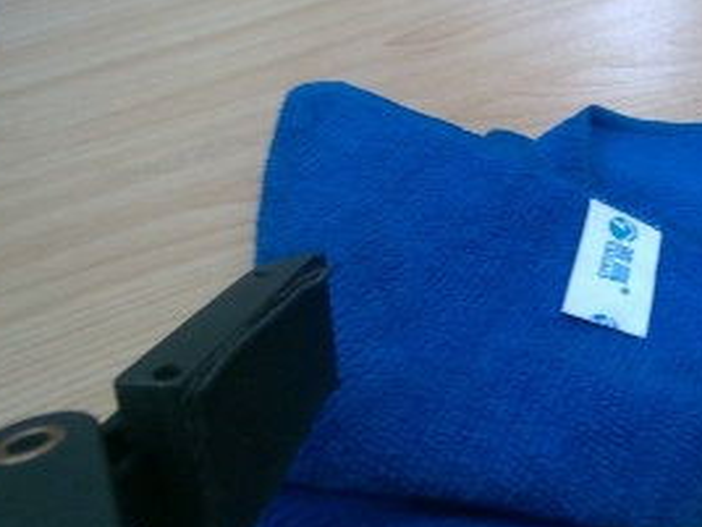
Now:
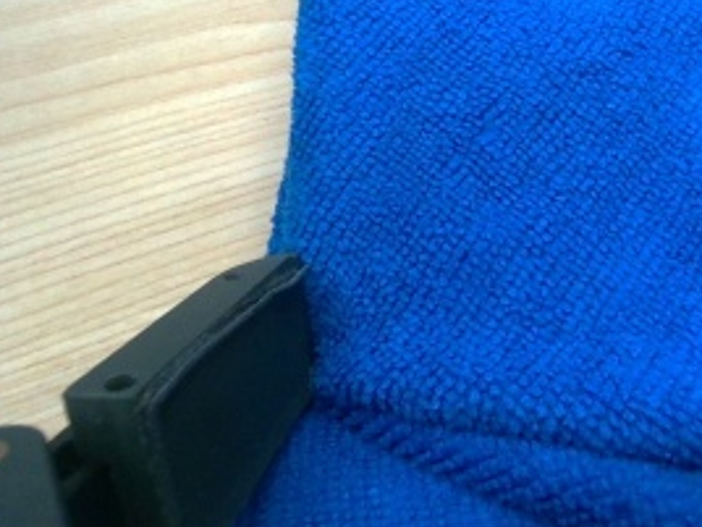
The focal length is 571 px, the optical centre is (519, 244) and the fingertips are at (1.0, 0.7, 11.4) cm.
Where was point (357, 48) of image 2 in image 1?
[303, 221]
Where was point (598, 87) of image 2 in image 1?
[473, 258]
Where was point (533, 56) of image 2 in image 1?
[429, 234]
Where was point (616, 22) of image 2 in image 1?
[488, 212]
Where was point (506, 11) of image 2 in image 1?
[413, 201]
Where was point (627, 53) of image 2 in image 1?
[494, 234]
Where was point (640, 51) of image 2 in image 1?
[503, 232]
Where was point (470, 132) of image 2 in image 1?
[382, 279]
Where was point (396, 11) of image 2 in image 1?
[332, 199]
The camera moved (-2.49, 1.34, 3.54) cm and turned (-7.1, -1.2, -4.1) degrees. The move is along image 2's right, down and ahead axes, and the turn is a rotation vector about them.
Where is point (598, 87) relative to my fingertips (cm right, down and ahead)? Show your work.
In image 1: (473, 258)
Lens distortion: small
With the camera's turn undone = (473, 258) rotated by (7.1, 1.2, 4.1) degrees = (486, 184)
Parallax in x = 486 - 598 = -112 px
Pixels from centre = 486 - 519 = -33 px
Depth = (focal length * move right - pixels from centre * move ahead) / parallax = (571 * (-2.49) - (-33) * 3.54) / (-112) = (-1421.79 - (-116.82)) / (-112) = -1304.97 / (-112) = 11.7 cm
Right of the camera = (x - centre x) * depth / focal length = (598 - 519) * 11.7 / 571 = 1.6 cm
Down from the camera = (y - centre y) * depth / focal length = (87 - 244) * 11.7 / 571 = -3.2 cm
From the fingertips = (right, down, depth) - fingertips = (1.6, -3.2, 11.7) - (1.0, 0.7, 11.4) = (0.6, -3.9, 0.3) cm
Would the fingertips close on that exact spot? no
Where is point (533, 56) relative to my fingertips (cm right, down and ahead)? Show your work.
In image 1: (429, 234)
Lens distortion: small
With the camera's turn undone = (429, 234) rotated by (7.1, 1.2, 4.1) degrees = (444, 157)
Parallax in y = 157 - 56 = 101 px
Pixels from centre = 157 - 244 = -87 px
Depth = (focal length * move down - pixels from centre * move ahead) / parallax = (571 * 1.34 - (-87) * 3.54) / 101 = (765.14 - (-307.98)) / 101 = 1073.12 / 101 = 10.6 cm
Right of the camera = (x - centre x) * depth / focal length = (533 - 519) * 10.6 / 571 = 0.3 cm
Down from the camera = (y - centre y) * depth / focal length = (56 - 244) * 10.6 / 571 = -3.5 cm
From the fingertips = (right, down, depth) - fingertips = (0.3, -3.5, 10.6) - (1.0, 0.7, 11.4) = (-0.7, -4.2, -0.8) cm
Would the fingertips close on that exact spot? no
